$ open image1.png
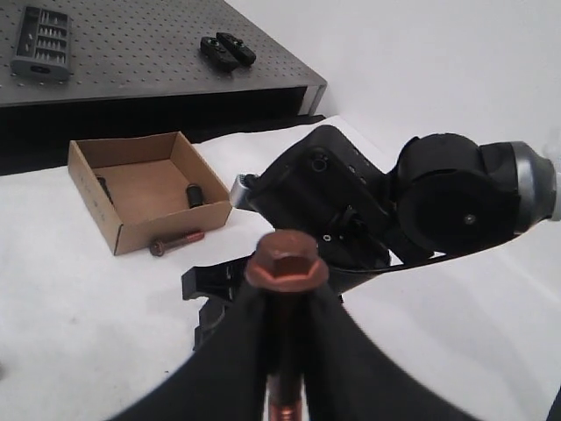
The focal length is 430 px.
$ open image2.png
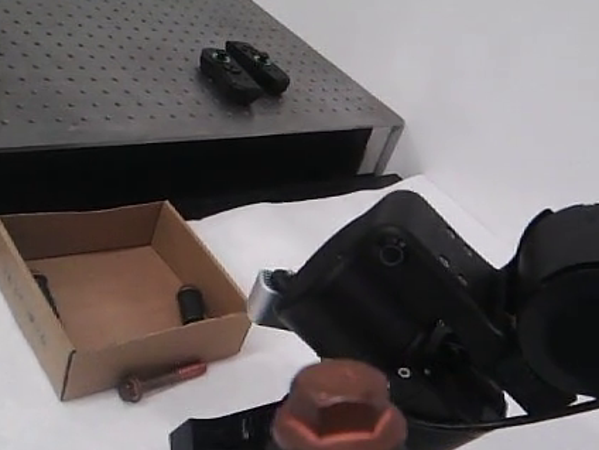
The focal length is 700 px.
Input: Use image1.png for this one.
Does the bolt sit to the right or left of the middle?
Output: left
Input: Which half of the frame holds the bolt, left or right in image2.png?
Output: left
